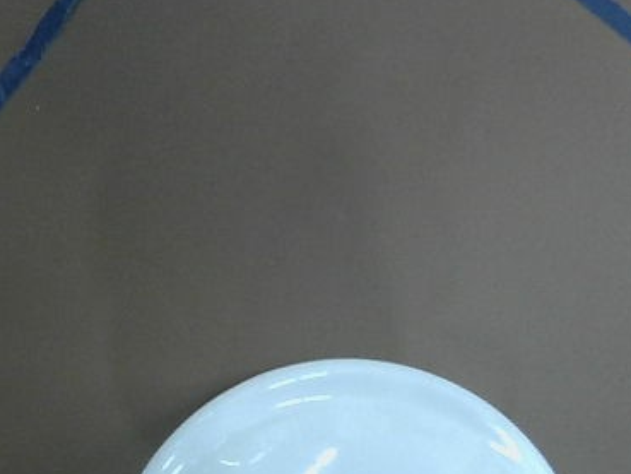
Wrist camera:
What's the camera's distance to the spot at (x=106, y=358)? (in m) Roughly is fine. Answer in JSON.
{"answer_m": 0.31}
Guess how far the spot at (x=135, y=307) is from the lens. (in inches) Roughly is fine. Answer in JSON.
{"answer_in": 12}
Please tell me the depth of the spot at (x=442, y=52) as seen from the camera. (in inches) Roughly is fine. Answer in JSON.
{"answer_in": 13}
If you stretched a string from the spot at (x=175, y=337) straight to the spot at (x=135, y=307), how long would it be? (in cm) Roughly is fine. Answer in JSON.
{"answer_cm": 2}
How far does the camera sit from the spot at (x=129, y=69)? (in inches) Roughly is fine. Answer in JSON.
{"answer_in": 13}
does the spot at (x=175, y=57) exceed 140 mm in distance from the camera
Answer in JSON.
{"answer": true}
